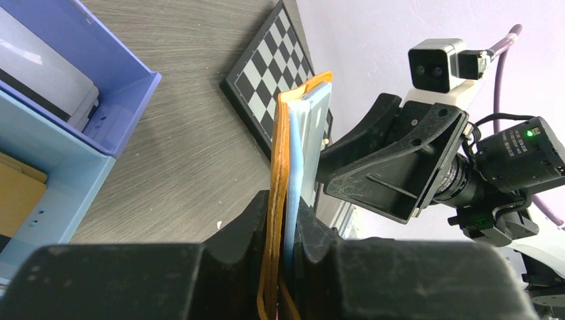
camera depth of the spot at 178,17: 34.5 centimetres
true distance the spot at 326,45 to the spot at 278,199: 72.3 centimetres
depth to the spot at 326,45: 74.1 centimetres
the spot at 278,199 z distance from camera: 9.8 centimetres
farther from viewpoint the spot at 324,49 vs the spot at 190,121: The spot at 324,49
the spot at 190,121–the spot at 519,269 distance: 54.7 centimetres
sensor-to-spot at 548,304 distance: 43.2 centimetres
